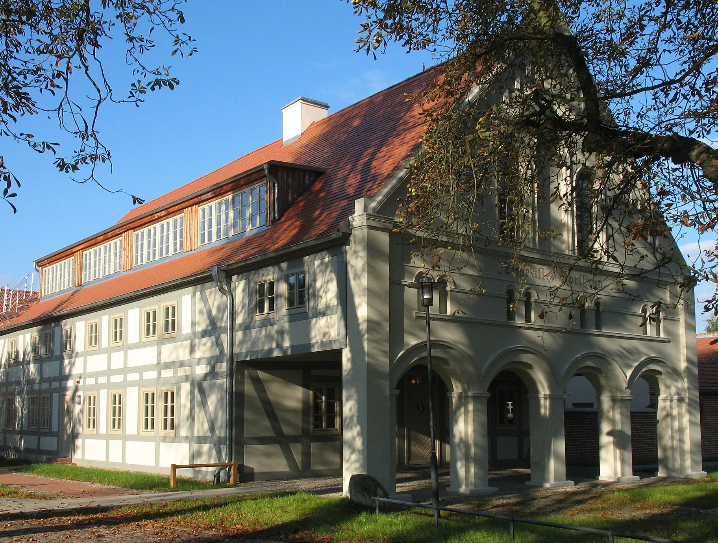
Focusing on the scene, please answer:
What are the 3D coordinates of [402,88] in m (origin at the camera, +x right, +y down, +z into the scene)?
(1.14, -4.86, 22.14)

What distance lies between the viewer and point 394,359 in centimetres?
1665

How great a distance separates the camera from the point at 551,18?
402 inches

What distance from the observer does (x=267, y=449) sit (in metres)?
20.1

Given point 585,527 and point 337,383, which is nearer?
point 585,527

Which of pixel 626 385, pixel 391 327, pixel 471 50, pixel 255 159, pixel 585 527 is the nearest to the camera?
pixel 585 527

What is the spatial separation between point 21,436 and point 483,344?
19727mm

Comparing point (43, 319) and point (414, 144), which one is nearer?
point (414, 144)

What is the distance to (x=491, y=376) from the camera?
18485mm

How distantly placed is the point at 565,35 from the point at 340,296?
8426 millimetres

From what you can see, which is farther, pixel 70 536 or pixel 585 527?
pixel 70 536

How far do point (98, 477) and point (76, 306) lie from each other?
7607 millimetres

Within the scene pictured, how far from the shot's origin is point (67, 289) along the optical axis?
3056 cm

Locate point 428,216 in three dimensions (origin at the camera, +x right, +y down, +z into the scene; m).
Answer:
(1.02, -0.80, 12.19)

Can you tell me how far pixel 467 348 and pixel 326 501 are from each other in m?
5.16

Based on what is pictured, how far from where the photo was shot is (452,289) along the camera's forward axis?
17709mm

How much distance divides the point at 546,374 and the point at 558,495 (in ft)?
10.0

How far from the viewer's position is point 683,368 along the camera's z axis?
23.4m

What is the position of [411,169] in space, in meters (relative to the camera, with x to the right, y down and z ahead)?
(0.74, -1.43, 11.72)

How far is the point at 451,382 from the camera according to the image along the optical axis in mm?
18032

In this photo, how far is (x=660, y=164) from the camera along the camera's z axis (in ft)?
33.0

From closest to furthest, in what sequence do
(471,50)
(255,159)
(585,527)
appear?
1. (585,527)
2. (471,50)
3. (255,159)

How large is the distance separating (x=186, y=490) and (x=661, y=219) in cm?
1219
